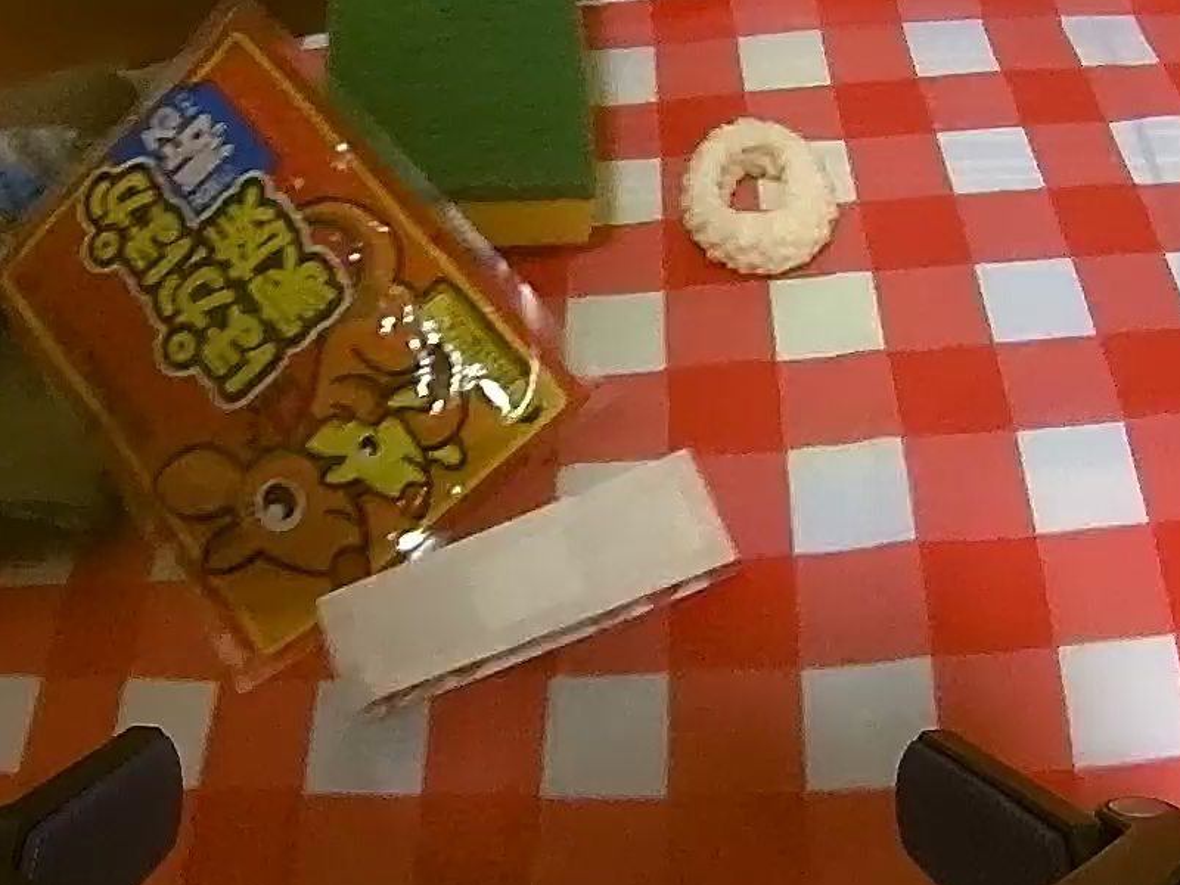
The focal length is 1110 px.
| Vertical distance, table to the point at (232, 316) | 3.7 cm |
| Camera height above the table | 21.9 cm |
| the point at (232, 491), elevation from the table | 1.6 cm |
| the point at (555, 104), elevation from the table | 4.1 cm |
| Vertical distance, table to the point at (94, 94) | 5.3 cm |
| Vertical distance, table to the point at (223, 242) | 4.7 cm |
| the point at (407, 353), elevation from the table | 2.8 cm |
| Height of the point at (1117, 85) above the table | 0.0 cm |
